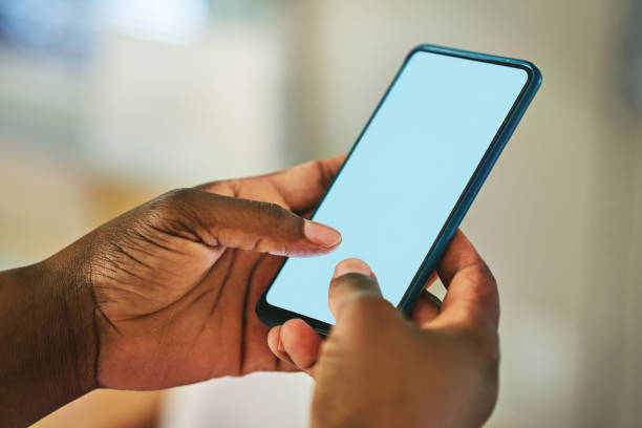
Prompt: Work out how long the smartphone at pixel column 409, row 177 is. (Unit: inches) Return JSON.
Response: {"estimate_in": 5.8}

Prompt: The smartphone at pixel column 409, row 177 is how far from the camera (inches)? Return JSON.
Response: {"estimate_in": 14.0}

